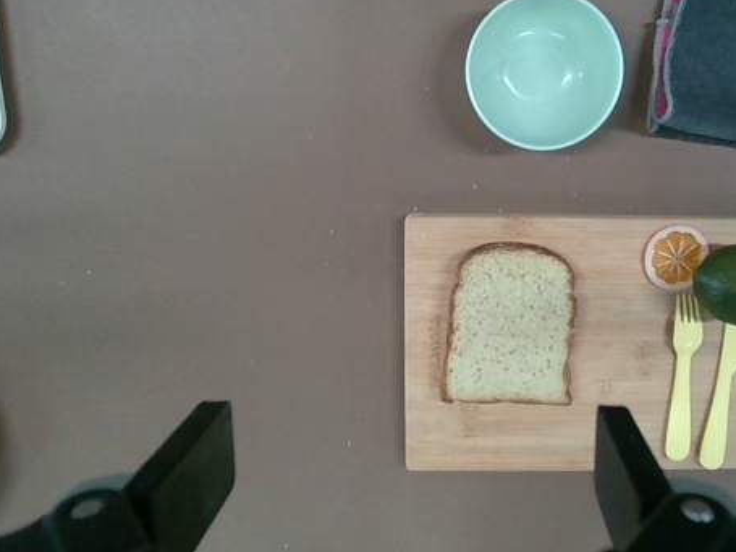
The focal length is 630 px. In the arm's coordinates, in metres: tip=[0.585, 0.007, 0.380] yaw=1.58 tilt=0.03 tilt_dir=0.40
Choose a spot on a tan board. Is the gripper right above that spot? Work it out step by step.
Tan board: pixel (621, 361)
Where the gripper would land: (439, 199)
Offset right in the picture ≈ 0.159 m
Offset up in the picture ≈ -0.147 m
Picture right, in the arm's axes = (cos(yaw), sin(yaw)) = (cos(1.58), sin(1.58)) = (-0.009, 1.000)
Picture up, in the arm's axes = (-sin(yaw), cos(yaw)) = (-1.000, -0.009)
Move = offset right × picture right + offset up × picture up = 0.159 × (-0.009, 1.000) + (-0.147) × (-1.000, -0.009) = (0.146, 0.160) m
Goal = tip + move = (0.585, 0.007) + (0.146, 0.160) = (0.731, 0.167) m
Distance to move = √(0.146² + 0.160²) = 0.217 m
Lined up (within 0.02 m)? 0.217 ≥ 0.02, so no
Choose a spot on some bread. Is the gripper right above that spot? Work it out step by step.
Bread: pixel (513, 300)
Where the gripper would land: (439, 199)
Offset right in the picture ≈ 0.061 m
Offset up in the picture ≈ -0.084 m
Picture right, in the arm's axes = (cos(yaw), sin(yaw)) = (cos(1.58), sin(1.58)) = (-0.009, 1.000)
Picture up, in the arm's axes = (-sin(yaw), cos(yaw)) = (-1.000, -0.009)
Move = offset right × picture right + offset up × picture up = 0.061 × (-0.009, 1.000) + (-0.084) × (-1.000, -0.009) = (0.083, 0.062) m
Goal = tip + move = (0.585, 0.007) + (0.083, 0.062) = (0.668, 0.069) m
Distance to move = √(0.083² + 0.062²) = 0.104 m
Lined up (within 0.02 m)? 0.104 ≥ 0.02, so no
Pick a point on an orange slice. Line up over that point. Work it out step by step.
Orange slice: pixel (675, 251)
Where the gripper would land: (439, 199)
Offset right in the picture ≈ 0.201 m
Offset up in the picture ≈ -0.046 m
Picture right, in the arm's axes = (cos(yaw), sin(yaw)) = (cos(1.58), sin(1.58)) = (-0.009, 1.000)
Picture up, in the arm's axes = (-sin(yaw), cos(yaw)) = (-1.000, -0.009)
Move = offset right × picture right + offset up × picture up = 0.201 × (-0.009, 1.000) + (-0.046) × (-1.000, -0.009) = (0.044, 0.201) m
Goal = tip + move = (0.585, 0.007) + (0.044, 0.201) = (0.629, 0.208) m
Distance to move = √(0.044² + 0.201²) = 0.206 m
Lined up already (within 0.02 m)? 0.206 ≥ 0.02, so no
